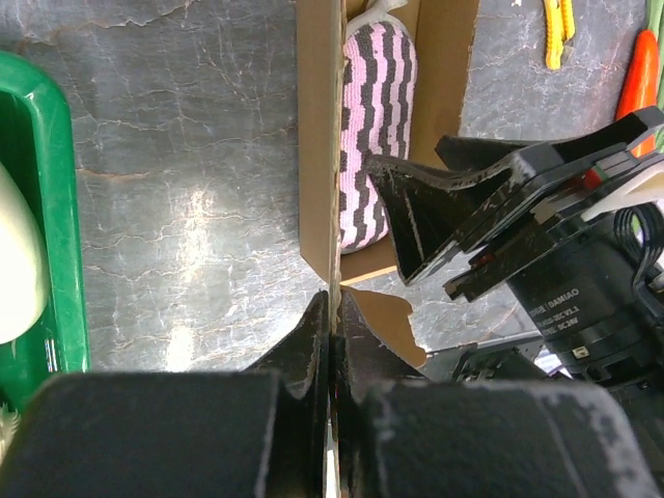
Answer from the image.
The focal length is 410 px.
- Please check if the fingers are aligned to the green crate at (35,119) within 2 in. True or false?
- False.
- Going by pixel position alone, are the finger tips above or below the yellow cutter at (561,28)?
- The finger tips appear below the yellow cutter at (561,28) in the image.
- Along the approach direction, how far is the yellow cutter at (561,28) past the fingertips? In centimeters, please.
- About 28 cm, forward only.
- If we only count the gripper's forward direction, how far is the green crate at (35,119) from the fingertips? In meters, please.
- Roughly 0.05 m ahead of the tips.
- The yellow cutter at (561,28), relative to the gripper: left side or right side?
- Right, that's it.
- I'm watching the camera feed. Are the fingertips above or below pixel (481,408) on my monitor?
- In the picture, the fingertips are above pixel (481,408).
